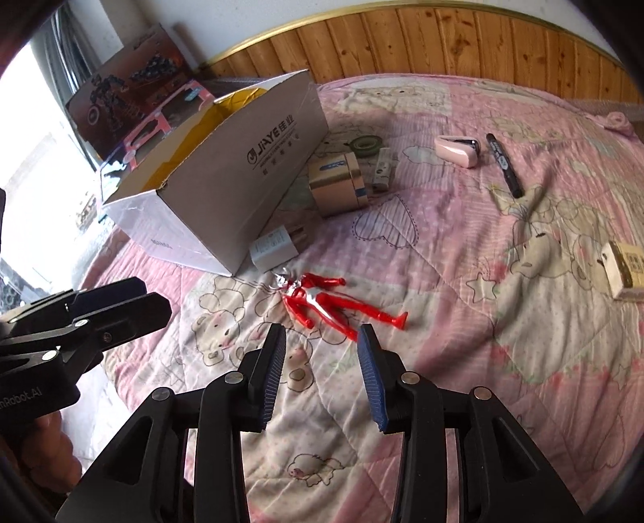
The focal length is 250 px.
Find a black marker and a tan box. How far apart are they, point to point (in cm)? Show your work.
Black marker: at (508, 173), depth: about 20.1 cm
Tan box: at (336, 182), depth: about 22.4 cm
Offset across the image: about 19.6 cm
Depth offset = 22.4 - 20.1 = 2.3 cm
Straight-line distance = sqrt(offset across the image^2 + depth offset^2) = sqrt(19.6^2 + 2.3^2) = 19.7 cm
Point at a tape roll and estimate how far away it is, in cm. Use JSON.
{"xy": [365, 146], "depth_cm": 31.9}
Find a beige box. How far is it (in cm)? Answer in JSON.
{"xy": [202, 215], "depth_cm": 19.6}
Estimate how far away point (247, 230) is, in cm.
25.3
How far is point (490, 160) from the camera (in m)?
0.234
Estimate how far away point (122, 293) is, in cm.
12.7
